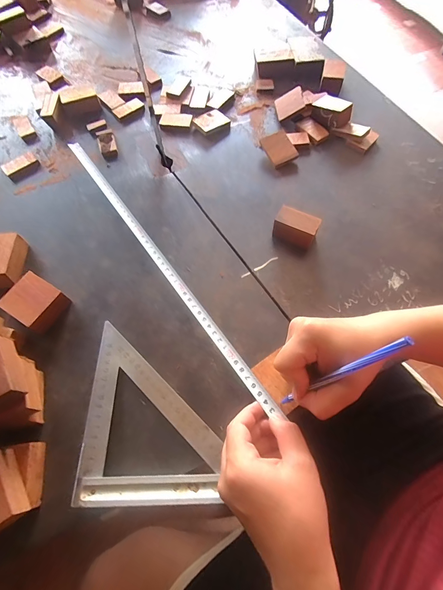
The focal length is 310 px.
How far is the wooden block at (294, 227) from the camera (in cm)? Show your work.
Opposite edges: (274, 220), (316, 236)
Actual size ≈ 6.0 cm
Size in pixels = sqrt((316 - 274)^2 + (236 - 220)^2) = 45 px
Depth = focal length * actual size / size in pixels = 310 * 6.0 / 45 = 41.3 cm
